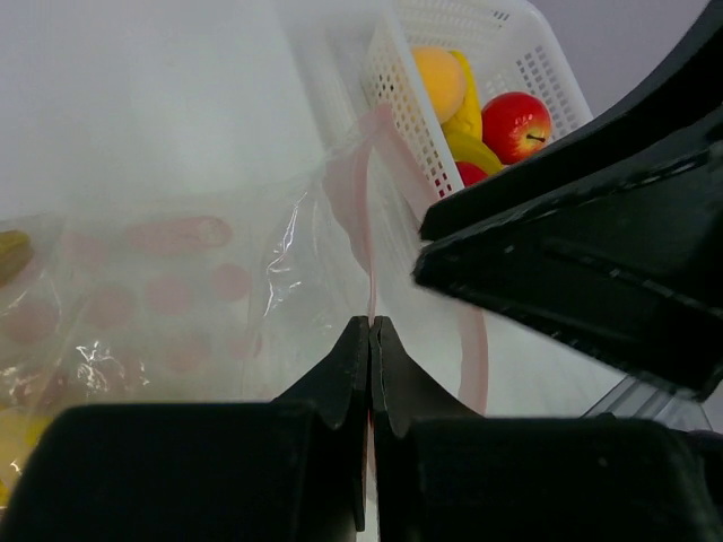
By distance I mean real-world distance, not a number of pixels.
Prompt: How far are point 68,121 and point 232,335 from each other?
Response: That's roughly 7.6 inches.

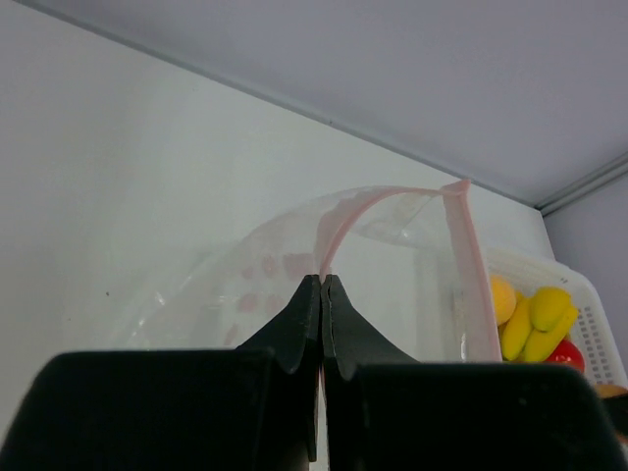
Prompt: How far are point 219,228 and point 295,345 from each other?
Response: That's roughly 16.8 inches.

